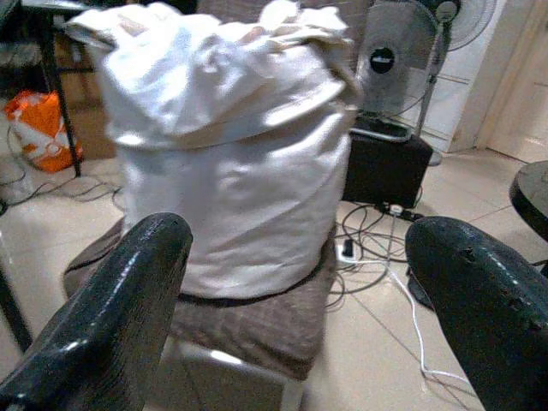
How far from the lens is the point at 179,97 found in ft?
1.177

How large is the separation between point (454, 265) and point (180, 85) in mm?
338

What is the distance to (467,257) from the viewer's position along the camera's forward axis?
7.5cm

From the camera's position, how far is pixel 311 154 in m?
0.445

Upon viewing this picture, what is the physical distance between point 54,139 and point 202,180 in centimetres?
130.1

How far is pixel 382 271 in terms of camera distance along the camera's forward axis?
117.7cm

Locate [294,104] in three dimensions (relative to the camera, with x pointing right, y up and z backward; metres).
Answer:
(0.026, 0.117, -0.416)

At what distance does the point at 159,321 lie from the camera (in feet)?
0.260

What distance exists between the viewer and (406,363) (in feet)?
2.938

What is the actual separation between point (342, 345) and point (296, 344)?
509 mm

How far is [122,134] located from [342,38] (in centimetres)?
31.2

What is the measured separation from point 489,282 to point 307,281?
0.486m

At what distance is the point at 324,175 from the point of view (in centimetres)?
46.7

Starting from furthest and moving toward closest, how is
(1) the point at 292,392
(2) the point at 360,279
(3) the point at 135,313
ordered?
1. (2) the point at 360,279
2. (1) the point at 292,392
3. (3) the point at 135,313

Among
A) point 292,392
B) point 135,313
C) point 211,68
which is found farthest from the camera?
point 292,392

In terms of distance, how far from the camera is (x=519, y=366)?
0.063 meters

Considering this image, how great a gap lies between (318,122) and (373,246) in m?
0.941

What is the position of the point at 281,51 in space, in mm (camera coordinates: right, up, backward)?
(9, 169, -389)

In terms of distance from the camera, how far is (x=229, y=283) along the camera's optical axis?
0.482m

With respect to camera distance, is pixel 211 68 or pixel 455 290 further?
pixel 211 68

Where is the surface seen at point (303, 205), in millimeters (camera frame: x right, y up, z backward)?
(41, -5, -468)

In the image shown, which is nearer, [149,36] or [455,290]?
[455,290]

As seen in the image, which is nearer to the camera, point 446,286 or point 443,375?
point 446,286
